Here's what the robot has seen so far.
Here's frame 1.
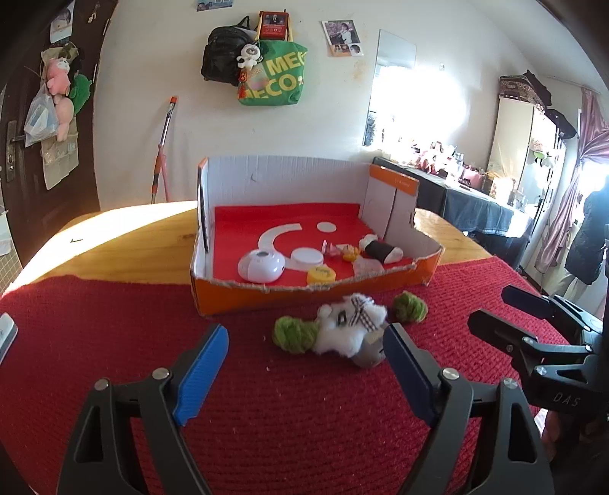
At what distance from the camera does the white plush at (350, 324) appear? 16.6 centimetres
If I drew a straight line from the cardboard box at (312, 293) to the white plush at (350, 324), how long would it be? 4.4 centimetres
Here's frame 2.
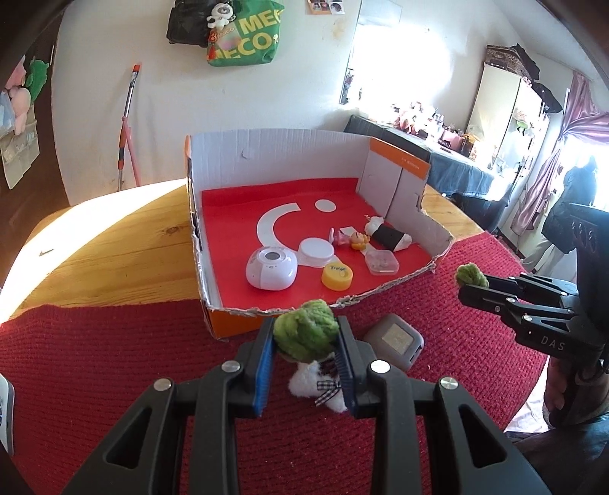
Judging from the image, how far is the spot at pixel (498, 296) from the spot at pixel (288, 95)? 131.8 centimetres
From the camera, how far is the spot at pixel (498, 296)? 13.5 centimetres
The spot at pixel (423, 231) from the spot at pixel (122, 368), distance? 36.9 centimetres
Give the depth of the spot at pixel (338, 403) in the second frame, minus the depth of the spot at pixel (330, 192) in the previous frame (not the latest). -24.8 centimetres
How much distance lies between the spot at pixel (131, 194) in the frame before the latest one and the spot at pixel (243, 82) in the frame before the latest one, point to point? 93.8 centimetres
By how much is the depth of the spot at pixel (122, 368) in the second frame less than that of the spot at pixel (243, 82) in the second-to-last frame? 70.9 centimetres
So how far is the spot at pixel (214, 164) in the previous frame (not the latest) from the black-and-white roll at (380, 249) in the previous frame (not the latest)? 26.5 centimetres
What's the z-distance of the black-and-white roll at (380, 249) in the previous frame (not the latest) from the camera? 29.2 centimetres
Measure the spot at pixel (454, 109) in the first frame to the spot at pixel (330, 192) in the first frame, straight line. 171.2 centimetres
